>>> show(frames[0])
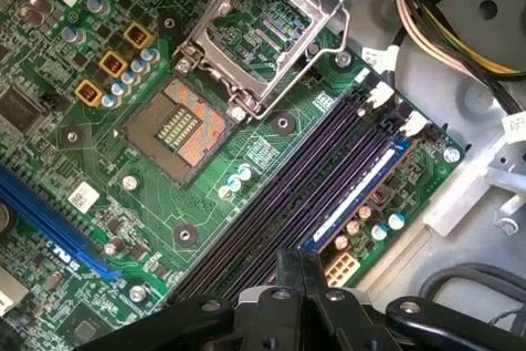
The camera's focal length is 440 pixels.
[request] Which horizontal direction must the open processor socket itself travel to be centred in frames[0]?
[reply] right
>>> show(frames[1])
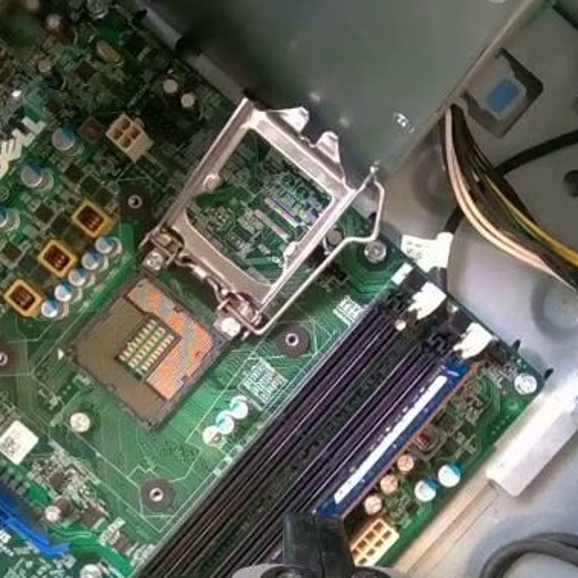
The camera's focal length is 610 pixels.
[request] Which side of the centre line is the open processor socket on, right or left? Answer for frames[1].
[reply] left
